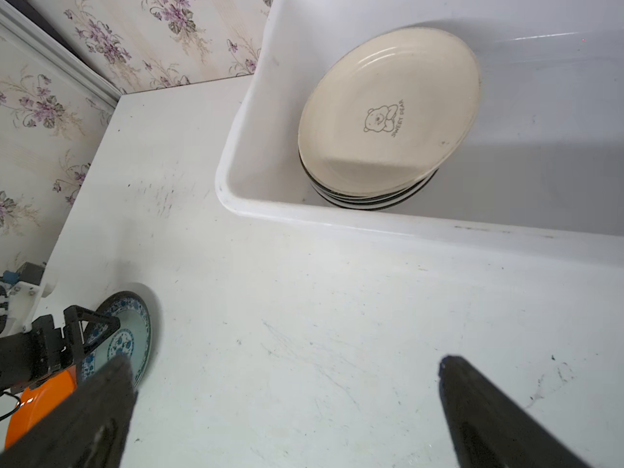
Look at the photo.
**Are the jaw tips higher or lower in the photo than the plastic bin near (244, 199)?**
lower

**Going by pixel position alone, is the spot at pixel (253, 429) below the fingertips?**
yes

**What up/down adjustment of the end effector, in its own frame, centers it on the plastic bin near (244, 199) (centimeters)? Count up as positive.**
-6.0

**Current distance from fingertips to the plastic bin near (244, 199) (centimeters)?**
21.6

